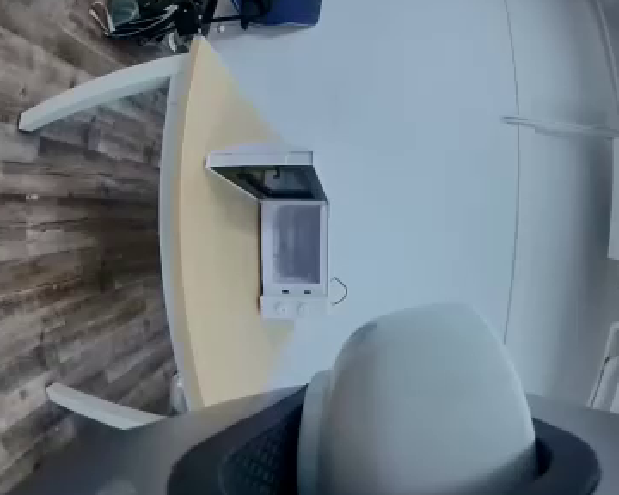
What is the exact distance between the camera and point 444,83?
3.969 ft

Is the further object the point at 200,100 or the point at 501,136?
the point at 501,136

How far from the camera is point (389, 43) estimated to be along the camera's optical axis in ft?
4.067

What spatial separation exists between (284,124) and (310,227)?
779 millimetres

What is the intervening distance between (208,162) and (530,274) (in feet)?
5.721

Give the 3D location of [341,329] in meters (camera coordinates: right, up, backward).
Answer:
(0.171, -0.471, -1.450)

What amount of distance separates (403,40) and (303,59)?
0.588 metres

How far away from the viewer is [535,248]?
1.208 m

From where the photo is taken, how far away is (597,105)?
0.990 metres

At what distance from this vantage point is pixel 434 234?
4.302ft

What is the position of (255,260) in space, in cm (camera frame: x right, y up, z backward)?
(-18.2, -4.2, -89.1)

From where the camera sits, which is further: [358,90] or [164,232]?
[358,90]

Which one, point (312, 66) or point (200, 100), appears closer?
point (200, 100)

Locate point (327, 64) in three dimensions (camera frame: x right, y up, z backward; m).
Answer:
(0.053, 1.029, -1.310)

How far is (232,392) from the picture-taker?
2.186 feet

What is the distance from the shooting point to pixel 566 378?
4.029 feet

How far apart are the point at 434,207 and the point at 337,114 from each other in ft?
2.409

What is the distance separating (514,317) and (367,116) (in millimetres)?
1535

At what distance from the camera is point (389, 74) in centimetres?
126.0

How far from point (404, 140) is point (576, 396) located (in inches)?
97.52

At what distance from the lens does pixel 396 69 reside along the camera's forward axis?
4.103ft
